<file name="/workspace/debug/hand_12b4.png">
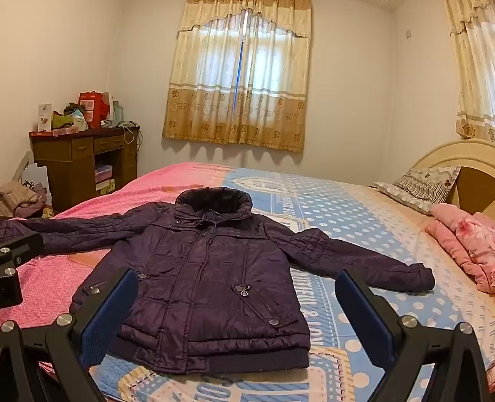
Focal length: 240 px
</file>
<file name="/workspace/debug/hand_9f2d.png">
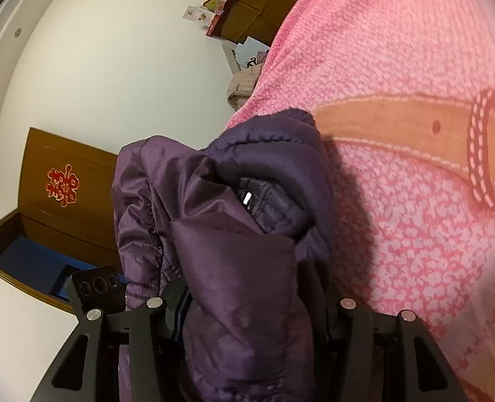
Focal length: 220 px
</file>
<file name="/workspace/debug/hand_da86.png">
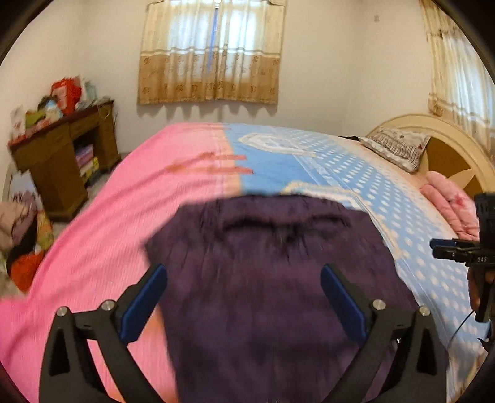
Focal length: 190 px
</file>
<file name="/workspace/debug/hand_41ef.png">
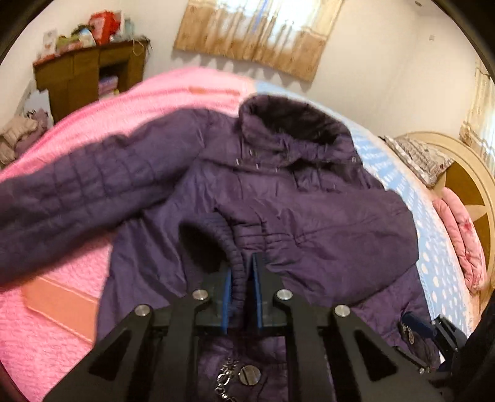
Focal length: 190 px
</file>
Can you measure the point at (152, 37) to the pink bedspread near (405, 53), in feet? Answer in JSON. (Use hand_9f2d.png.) {"estimate_ft": 5.4}
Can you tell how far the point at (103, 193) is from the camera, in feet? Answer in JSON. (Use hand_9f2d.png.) {"estimate_ft": 4.7}
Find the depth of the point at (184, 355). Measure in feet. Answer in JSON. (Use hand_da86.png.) {"estimate_ft": 0.5}
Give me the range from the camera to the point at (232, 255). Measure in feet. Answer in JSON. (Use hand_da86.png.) {"estimate_ft": 0.9}
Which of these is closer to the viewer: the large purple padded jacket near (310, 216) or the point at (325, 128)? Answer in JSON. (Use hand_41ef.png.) {"estimate": "large purple padded jacket near (310, 216)"}
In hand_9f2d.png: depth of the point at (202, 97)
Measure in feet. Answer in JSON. {"estimate_ft": 4.5}
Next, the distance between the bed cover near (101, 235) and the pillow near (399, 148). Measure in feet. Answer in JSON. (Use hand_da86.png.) {"estimate_ft": 5.5}
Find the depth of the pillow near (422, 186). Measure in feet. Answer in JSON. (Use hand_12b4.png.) {"estimate_ft": 4.1}
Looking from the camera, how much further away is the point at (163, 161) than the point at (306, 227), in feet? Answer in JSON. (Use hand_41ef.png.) {"estimate_ft": 0.1}
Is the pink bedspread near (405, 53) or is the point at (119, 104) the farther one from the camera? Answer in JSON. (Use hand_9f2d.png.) {"estimate": "point at (119, 104)"}
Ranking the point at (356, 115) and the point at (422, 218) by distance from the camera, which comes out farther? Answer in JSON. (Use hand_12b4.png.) {"estimate": "point at (356, 115)"}
